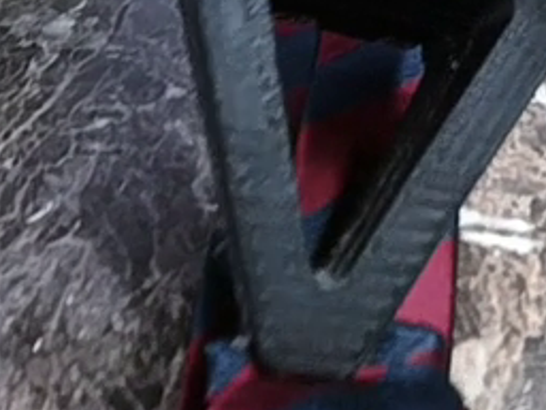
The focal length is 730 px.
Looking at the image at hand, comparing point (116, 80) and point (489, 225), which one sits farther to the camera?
point (116, 80)

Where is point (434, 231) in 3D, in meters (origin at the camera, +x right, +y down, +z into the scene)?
(0.023, 0.004, 0.102)

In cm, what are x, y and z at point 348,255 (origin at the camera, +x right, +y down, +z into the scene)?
(1.1, 0.7, 10.5)

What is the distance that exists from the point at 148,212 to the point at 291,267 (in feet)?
0.21

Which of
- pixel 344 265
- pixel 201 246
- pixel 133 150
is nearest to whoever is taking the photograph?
pixel 344 265

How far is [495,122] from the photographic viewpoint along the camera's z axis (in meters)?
0.10

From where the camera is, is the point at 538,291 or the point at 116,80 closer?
the point at 538,291

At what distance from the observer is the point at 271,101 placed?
0.10m

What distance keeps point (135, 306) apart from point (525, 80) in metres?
0.08

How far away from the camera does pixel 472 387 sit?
0.12 m

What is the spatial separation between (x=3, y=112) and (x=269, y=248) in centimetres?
11.2

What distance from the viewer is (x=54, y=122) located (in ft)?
0.58

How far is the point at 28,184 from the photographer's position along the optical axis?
162 mm

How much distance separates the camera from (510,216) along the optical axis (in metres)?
0.15

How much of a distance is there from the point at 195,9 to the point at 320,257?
0.133 ft

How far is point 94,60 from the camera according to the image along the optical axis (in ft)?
0.64

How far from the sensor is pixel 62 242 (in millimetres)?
150

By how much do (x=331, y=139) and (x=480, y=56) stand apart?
0.03 m

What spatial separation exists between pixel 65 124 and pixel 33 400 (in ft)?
0.25

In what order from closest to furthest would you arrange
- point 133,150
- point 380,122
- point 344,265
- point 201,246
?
point 344,265, point 380,122, point 201,246, point 133,150

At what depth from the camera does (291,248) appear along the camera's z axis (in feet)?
0.33

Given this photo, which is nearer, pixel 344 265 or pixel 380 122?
pixel 344 265

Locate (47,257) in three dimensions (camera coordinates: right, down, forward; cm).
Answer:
(-4.7, 1.1, 14.7)
